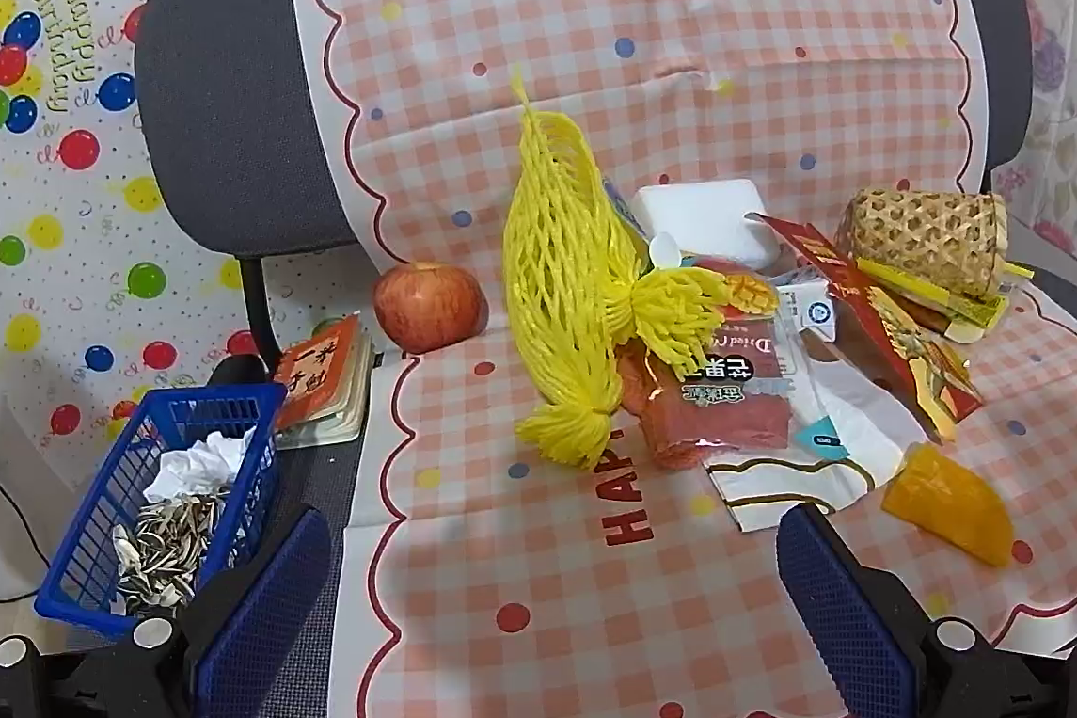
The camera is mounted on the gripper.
Operator: If I crop a thin strip at a time from the left side, which of the red dried-fruit packet seen at [725, 399] or the red apple stays in the picture longer?
Robot: the red dried-fruit packet
Operator: If a fog effect that thickens with distance were added to this image, which of the red apple or the red dried-fruit packet seen at [725, 399] would look more washed out?
Robot: the red apple
Operator: To move the view from the red apple over to the red dried-fruit packet seen at [725, 399], should the camera pan left or right?
Robot: right
